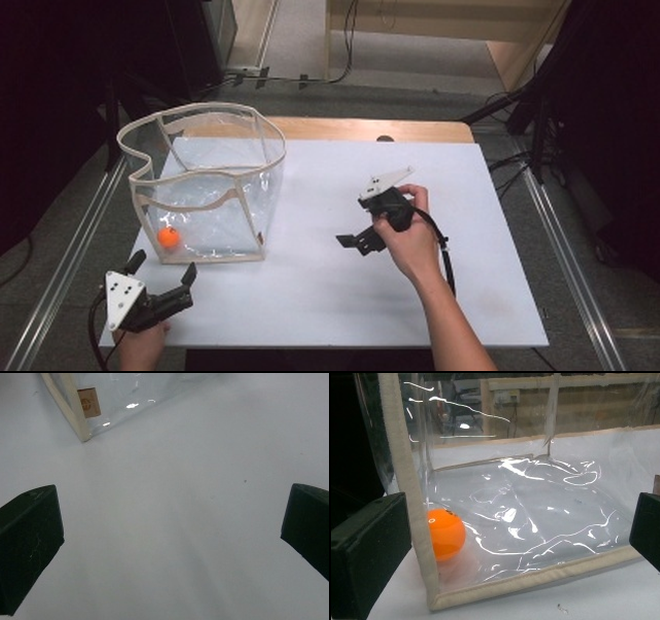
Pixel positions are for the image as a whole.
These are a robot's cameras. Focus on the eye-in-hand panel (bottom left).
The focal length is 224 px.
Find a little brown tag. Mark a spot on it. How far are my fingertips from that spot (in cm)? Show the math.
Where the fingertips would meet: at (173, 509), depth ≈ 11.2 cm
Little brown tag: at (87, 402), depth ≈ 22.5 cm
Ahead = object depth - fingertip depth = 22.5 - 11.2 = 11.3 cm
Right of the fingertips ≈ -7.8 cm
Down from the fingertips ≈ -10.2 cm
Total distance = √(ahead² + right² + down²) = √(11.3² + (-7.8)² + (-10.2)²) = 17.1 cm
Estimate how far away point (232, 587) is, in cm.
17.9
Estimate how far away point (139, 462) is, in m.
0.239
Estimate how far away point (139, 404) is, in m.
0.275
